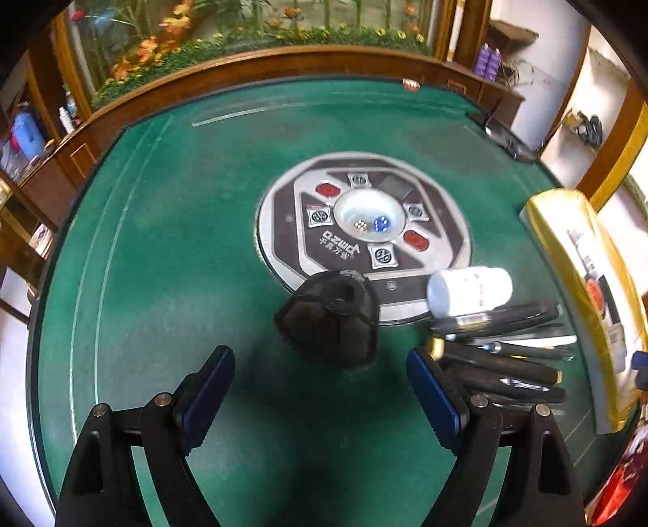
Distance from the white pill bottle near [469, 292] to pixel [131, 292]?
A: 28 mm B: 263 mm C: 124 mm D: 59 mm
B: 263 mm

Which of the white pill bottle near [469, 292] and pixel [395, 263] is the camera farther from?
A: the white pill bottle near [469, 292] B: pixel [395, 263]
B: pixel [395, 263]

Can you tell how far pixel [346, 450] is from the camera?
A: 64 mm B: 125 mm C: 482 mm D: 246 mm
B: 125 mm

From the camera's point of view, is pixel [373, 247] or pixel [252, 456] farther away?
A: pixel [373, 247] B: pixel [252, 456]
A: pixel [373, 247]

Camera-to-pixel [520, 249] range?
A: 91 mm B: 296 mm C: 135 mm D: 200 mm
D: 200 mm

